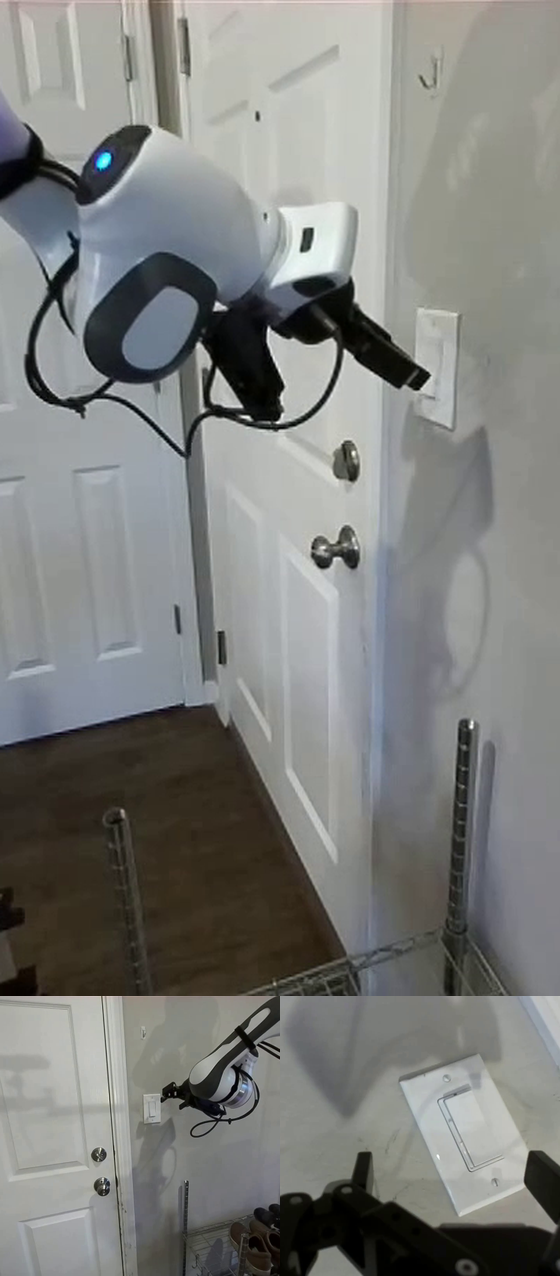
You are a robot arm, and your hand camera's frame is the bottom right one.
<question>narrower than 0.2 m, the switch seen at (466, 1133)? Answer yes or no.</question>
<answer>yes</answer>
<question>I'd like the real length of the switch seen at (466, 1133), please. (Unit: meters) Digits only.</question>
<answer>0.124</answer>
